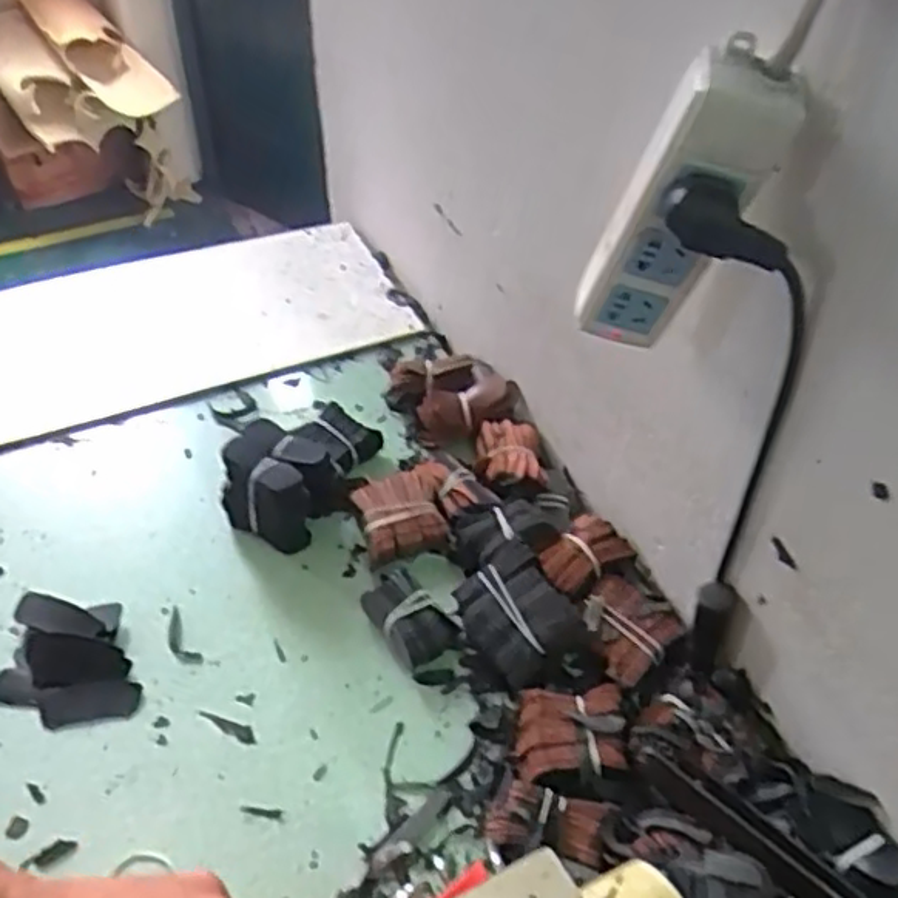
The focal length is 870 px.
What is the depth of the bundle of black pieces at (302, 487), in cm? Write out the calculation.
Edges: (333, 402), (247, 533)
Real size ≈ 12.9 cm
Apparent size = sqrt((333 - 247)^2 + (533 - 402)^2) = 157 px
Depth = focal length * real size / apparent size = 870 * 12.9 / 157 = 71.5 cm
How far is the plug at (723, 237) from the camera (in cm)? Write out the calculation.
Edges: (676, 179), (714, 662)
Real size ≈ 28.4 cm
Apparent size = sqrt((714 - 676)^2 + (662 - 179)^2) = 484 px
Depth = focal length * real size / apparent size = 870 * 28.4 / 484 = 51.0 cm
